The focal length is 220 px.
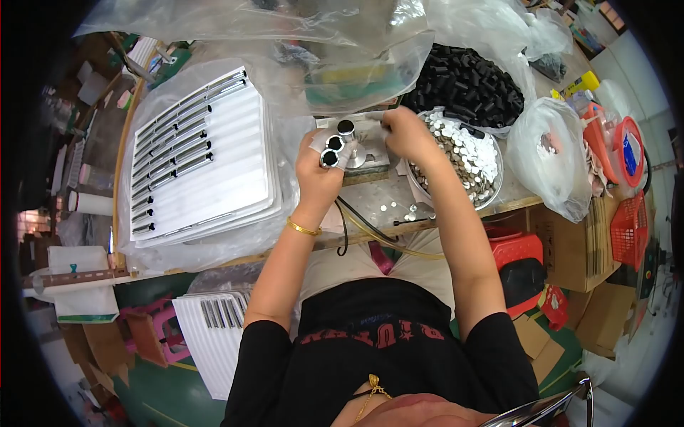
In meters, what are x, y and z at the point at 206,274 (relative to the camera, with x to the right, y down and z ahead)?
(-0.548, 0.191, 0.683)

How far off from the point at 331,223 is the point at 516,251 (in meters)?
0.612

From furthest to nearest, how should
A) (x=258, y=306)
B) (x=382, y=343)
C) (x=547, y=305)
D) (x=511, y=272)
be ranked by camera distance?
(x=547, y=305) → (x=511, y=272) → (x=258, y=306) → (x=382, y=343)

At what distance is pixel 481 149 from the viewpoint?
38.8 centimetres

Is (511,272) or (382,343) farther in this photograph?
(511,272)

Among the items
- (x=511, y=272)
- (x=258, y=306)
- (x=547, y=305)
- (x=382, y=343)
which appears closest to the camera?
(x=382, y=343)

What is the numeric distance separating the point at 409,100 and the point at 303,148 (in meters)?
0.270

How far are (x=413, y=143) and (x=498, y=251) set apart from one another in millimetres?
517

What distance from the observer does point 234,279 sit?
25.48 inches

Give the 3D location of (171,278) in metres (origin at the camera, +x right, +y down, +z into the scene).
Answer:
(-1.335, 0.410, 1.187)

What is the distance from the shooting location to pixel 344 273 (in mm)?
503

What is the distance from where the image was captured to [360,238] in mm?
411

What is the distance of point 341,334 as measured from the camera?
0.276 metres

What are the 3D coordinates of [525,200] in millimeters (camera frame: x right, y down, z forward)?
(403, -54, 394)

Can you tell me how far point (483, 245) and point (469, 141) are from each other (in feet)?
0.735

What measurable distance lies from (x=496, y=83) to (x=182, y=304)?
1.100m

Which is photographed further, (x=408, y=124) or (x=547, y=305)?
(x=547, y=305)

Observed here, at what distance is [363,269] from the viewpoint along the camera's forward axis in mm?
520

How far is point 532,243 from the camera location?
579 mm

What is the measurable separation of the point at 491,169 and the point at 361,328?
0.409m

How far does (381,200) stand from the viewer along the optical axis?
17.05 inches

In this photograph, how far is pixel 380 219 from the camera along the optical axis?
1.413 ft

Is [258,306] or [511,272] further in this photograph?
[511,272]
